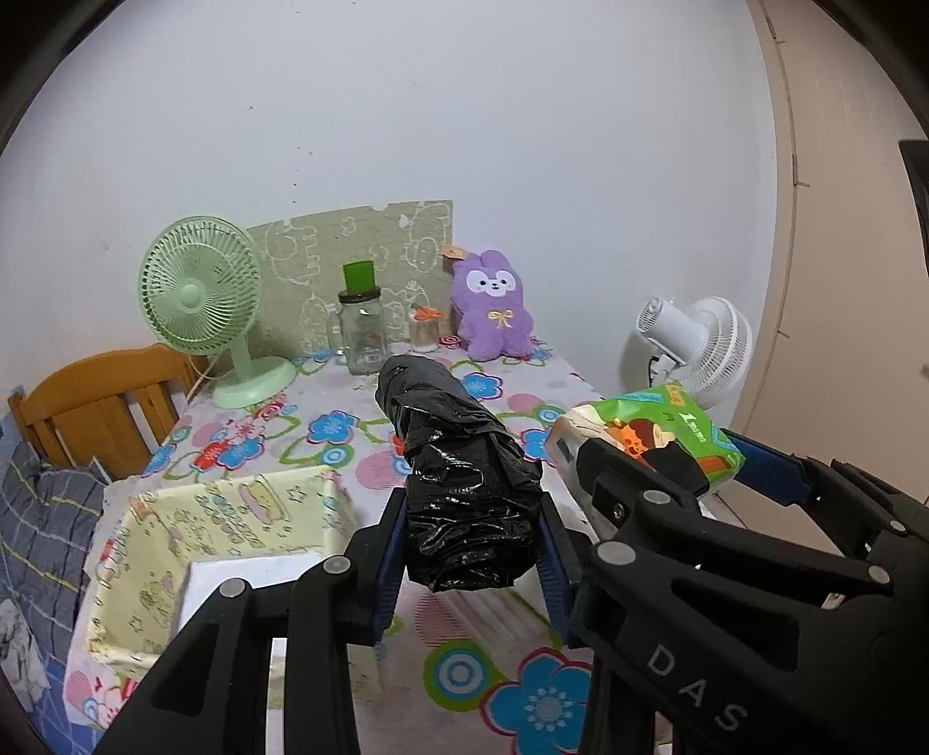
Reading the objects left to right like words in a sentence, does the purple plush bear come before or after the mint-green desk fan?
after

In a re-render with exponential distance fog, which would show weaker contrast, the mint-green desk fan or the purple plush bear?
the purple plush bear

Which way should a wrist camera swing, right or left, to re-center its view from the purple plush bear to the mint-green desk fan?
left

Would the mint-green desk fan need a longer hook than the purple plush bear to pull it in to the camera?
no

